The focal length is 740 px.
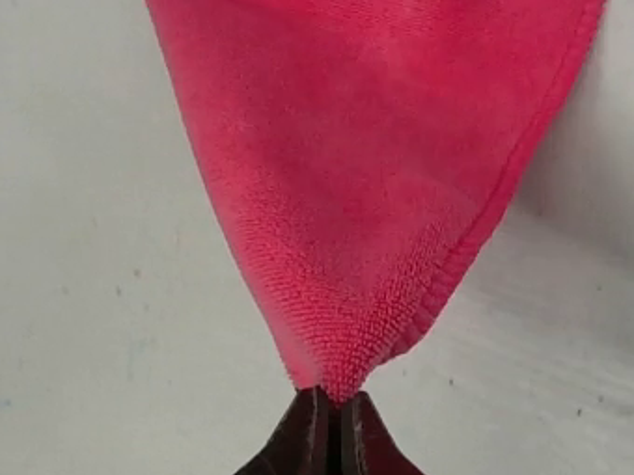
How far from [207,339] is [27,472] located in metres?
0.157

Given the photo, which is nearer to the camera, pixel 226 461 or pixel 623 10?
pixel 623 10

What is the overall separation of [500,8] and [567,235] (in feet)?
0.244

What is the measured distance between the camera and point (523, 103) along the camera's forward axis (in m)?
0.228

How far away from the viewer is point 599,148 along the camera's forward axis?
23.0cm

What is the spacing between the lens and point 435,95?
9.07 inches

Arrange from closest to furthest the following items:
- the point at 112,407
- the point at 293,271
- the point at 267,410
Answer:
the point at 293,271
the point at 267,410
the point at 112,407

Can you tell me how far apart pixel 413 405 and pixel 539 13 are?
0.140 m

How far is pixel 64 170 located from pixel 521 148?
0.223m

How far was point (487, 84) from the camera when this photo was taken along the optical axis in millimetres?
231

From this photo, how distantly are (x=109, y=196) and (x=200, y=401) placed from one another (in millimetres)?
103

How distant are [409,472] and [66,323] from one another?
0.983 feet

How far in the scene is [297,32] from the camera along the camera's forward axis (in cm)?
25.0

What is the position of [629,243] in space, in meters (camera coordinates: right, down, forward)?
(0.098, 0.002, 0.227)

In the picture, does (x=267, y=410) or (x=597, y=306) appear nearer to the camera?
(x=597, y=306)

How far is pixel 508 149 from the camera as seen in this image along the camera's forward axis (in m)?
0.222

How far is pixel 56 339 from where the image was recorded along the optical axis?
369mm

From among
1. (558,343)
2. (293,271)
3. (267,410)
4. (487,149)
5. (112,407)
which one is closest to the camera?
(293,271)

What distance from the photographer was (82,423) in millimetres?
365

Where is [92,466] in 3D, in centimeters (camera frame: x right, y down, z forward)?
(-11.4, 11.6, 36.4)

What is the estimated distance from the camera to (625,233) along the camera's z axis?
227mm

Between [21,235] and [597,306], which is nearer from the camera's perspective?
[597,306]

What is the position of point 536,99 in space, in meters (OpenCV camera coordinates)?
(0.067, -0.042, 0.229)
